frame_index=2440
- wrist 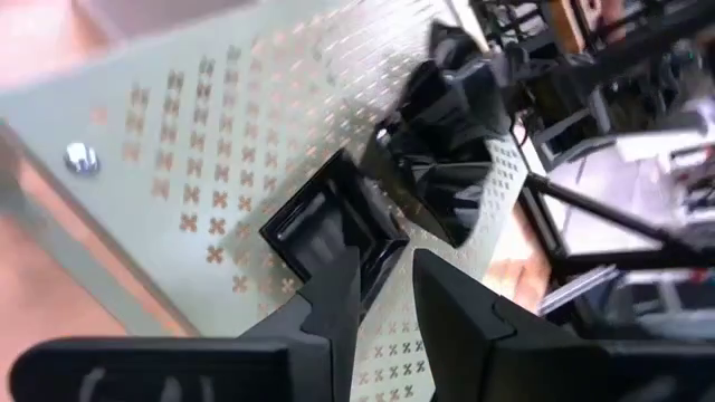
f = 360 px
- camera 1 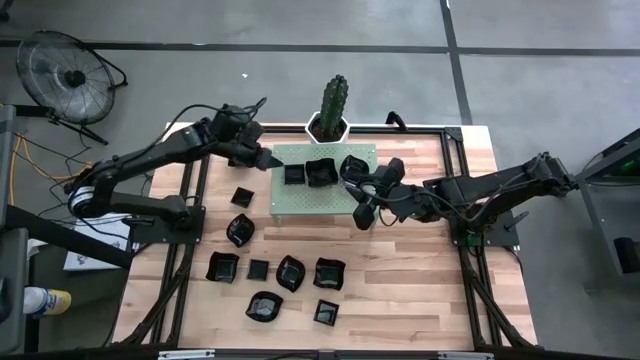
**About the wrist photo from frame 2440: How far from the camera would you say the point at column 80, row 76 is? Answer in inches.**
4.6 inches

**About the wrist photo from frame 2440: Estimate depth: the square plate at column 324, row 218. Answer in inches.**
6.5 inches

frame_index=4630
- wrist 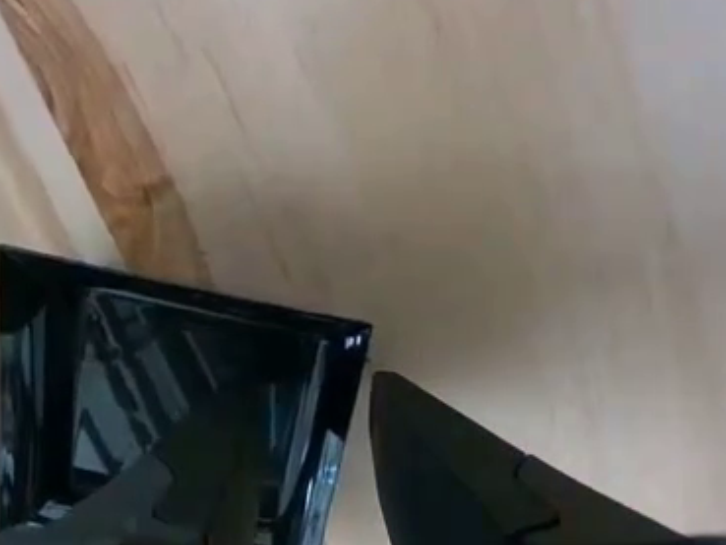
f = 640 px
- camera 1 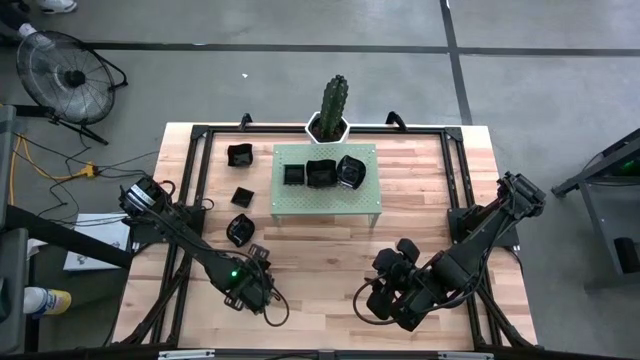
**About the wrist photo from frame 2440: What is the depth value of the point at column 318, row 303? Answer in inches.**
2.7 inches

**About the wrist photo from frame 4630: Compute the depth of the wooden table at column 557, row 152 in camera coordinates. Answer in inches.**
4.2 inches

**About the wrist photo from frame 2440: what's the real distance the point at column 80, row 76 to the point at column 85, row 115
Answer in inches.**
0.5 inches

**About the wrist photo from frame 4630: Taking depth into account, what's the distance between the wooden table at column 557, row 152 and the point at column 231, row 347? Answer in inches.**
2.4 inches

